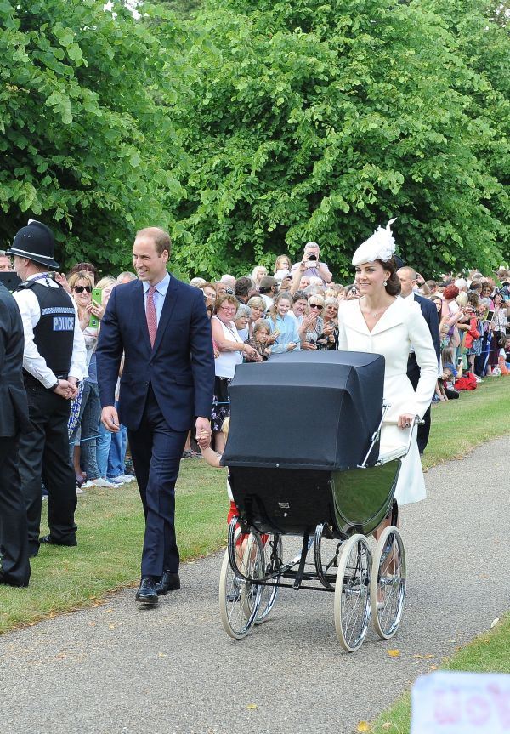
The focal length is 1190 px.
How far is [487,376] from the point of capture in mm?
27484

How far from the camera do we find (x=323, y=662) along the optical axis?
19.2ft

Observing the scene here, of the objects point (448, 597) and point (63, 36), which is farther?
point (63, 36)

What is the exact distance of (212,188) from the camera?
2766 centimetres

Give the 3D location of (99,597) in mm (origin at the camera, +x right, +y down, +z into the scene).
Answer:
(-935, 1389, 7176)

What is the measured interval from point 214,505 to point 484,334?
16.8 m

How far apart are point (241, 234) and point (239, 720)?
74.3 feet

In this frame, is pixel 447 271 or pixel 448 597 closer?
pixel 448 597

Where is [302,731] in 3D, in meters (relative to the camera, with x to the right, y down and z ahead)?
(0.19, 1.45, 4.75)

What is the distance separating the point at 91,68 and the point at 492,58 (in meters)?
27.0

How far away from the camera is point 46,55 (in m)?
13.6

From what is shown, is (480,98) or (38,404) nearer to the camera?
(38,404)

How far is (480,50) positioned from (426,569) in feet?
110

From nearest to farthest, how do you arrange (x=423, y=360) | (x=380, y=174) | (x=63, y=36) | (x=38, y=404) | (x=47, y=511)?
(x=423, y=360)
(x=38, y=404)
(x=47, y=511)
(x=63, y=36)
(x=380, y=174)

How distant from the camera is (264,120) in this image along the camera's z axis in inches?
1066

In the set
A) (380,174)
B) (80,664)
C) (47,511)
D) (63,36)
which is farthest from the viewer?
(380,174)

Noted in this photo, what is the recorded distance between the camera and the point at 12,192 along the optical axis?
13523mm

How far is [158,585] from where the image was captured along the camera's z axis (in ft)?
23.6

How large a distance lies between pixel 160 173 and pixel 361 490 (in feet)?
32.0

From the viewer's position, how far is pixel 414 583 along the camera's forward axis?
7.75m

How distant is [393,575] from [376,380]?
1.11 metres

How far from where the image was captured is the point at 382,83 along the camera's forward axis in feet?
88.6

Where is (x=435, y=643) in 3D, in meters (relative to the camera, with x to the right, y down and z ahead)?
(0.95, 1.45, 6.24)
